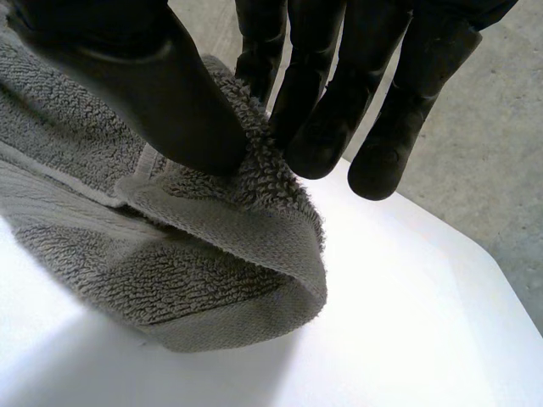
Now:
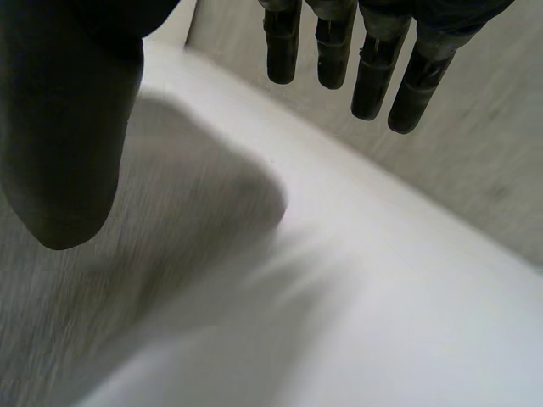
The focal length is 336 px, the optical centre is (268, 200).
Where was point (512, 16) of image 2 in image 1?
out of view
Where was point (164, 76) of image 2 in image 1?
out of view
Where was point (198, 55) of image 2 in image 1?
out of view
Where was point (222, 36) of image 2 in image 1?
out of view
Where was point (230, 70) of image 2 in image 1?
out of view
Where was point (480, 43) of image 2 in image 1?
out of view
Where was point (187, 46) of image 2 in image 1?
out of view
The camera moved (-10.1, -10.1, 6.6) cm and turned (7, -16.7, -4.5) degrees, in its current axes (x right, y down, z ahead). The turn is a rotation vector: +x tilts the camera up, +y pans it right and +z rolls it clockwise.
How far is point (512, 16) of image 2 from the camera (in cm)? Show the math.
In image 1: out of view, so can't triangulate
Estimated depth: about 48.5 cm
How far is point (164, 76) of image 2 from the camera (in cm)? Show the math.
In image 1: out of view, so can't triangulate
Estimated depth: about 56.9 cm
